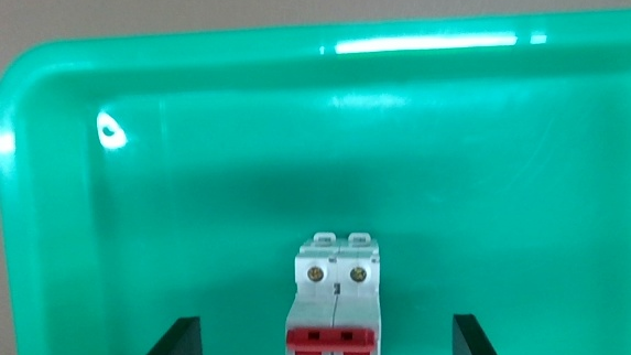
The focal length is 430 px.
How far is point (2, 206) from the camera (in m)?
0.194
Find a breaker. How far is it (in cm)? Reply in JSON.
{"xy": [334, 321], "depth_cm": 16.3}
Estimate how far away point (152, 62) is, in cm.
18.6
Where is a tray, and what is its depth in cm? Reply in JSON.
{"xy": [518, 158], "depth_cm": 21.3}
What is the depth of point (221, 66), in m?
0.189
